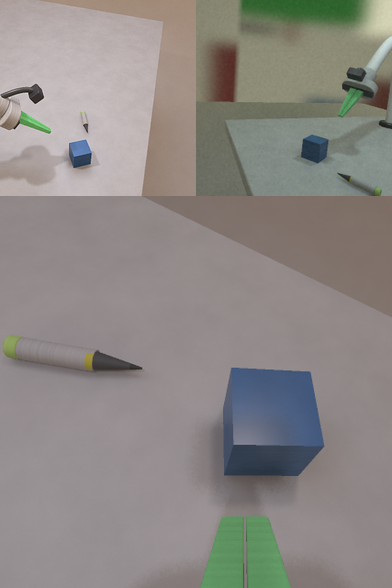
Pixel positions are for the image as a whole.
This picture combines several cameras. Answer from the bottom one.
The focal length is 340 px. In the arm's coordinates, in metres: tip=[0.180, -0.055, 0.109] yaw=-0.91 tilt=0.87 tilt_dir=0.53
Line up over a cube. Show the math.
Cube: at (270, 423)
Spot straight below the gripper: (216, 563)
Gap right in the image ≈ 0.025 m
Gap up in the image ≈ 0.066 m
Image right, in the arm's axes = (cos(yaw), sin(yaw)) = (cos(-0.91), sin(-0.91)) = (0.614, -0.790)
Image up, in the arm's axes = (-sin(yaw), cos(yaw)) = (0.790, 0.614)
Move = gap right * image right + gap up * image up = 0.025 * (0.614, -0.790) + 0.066 * (0.790, 0.614) = (0.067, 0.021) m
Target = tip + move = (0.180, -0.055) + (0.067, 0.021) = (0.247, -0.034) m
Distance to move = sqrt(0.067^2 + 0.021^2) = 0.070 m
Lined up before moving (within 0.02 m)? 0.070 >= 0.02, so no
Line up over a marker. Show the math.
Marker: at (62, 355)
Spot straight below the gripper: (216, 563)
Gap right in the image ≈ -0.114 m
Gap up in the image ≈ 0.129 m
Image right, in the arm's axes = (cos(yaw), sin(yaw)) = (cos(-0.91), sin(-0.91)) = (0.614, -0.790)
Image up, in the arm's axes = (-sin(yaw), cos(yaw)) = (0.790, 0.614)
Move = gap right * image right + gap up * image up = -0.114 * (0.614, -0.790) + 0.129 * (0.790, 0.614) = (0.032, 0.169) m
Target = tip + move = (0.180, -0.055) + (0.032, 0.169) = (0.212, 0.114) m
Distance to move = sqrt(0.032^2 + 0.169^2) = 0.172 m
Lined up before moving (within 0.02 m)? 0.172 >= 0.02, so no
